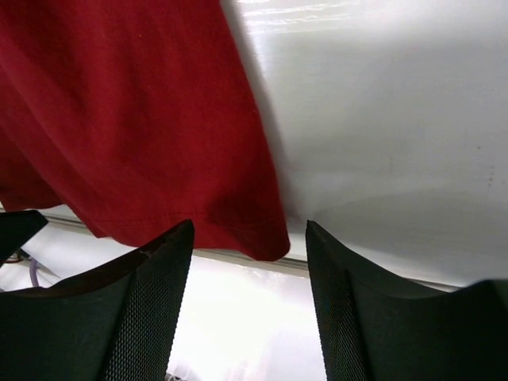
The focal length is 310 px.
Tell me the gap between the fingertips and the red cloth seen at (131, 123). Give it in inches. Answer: 2.7 inches.
